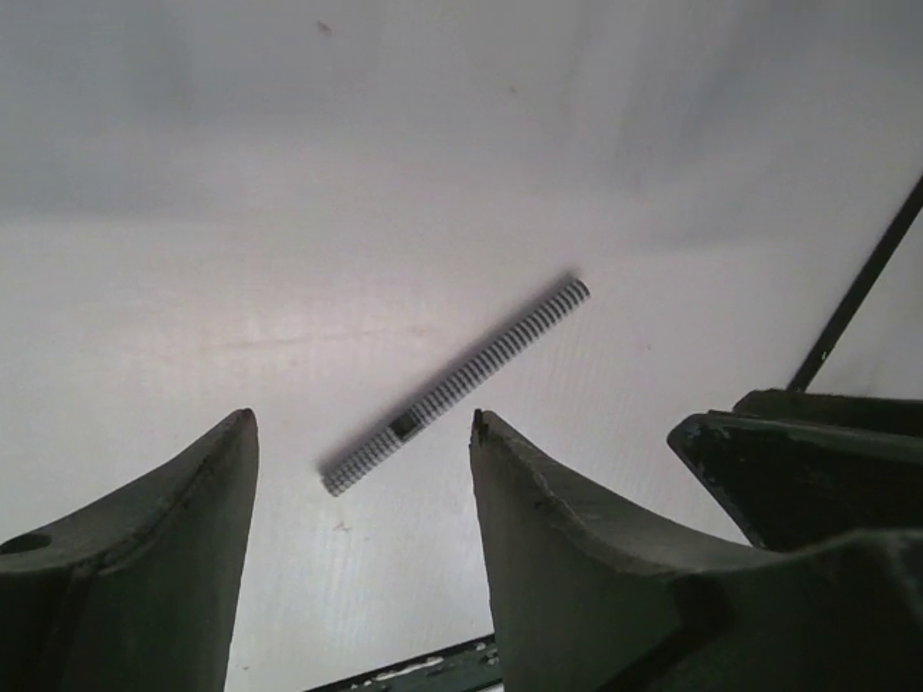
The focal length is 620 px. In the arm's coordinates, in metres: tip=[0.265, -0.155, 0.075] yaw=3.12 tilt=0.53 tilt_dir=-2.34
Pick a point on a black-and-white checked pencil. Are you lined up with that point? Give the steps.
Black-and-white checked pencil: at (403, 428)
Going straight down, the gripper lands at: (285, 305)
Gap right in the picture ~ 0.044 m
Gap up in the picture ~ -0.063 m
Picture right, in the arm's axes = (cos(yaw), sin(yaw)) = (cos(3.12), sin(3.12)) = (-1.000, 0.022)
Picture up, in the arm's axes = (-sin(yaw), cos(yaw)) = (-0.022, -1.000)
Move = gap right * picture right + gap up * picture up = 0.044 * (-1.000, 0.022) + (-0.063) * (-0.022, -1.000) = (-0.043, 0.064) m
Goal = tip + move = (0.265, -0.155) + (-0.043, 0.064) = (0.222, -0.091) m
Length of the move = sqrt((-0.043)**2 + 0.064**2) = 0.077 m
Lined up (within 0.02 m)? 0.077 >= 0.02, so no
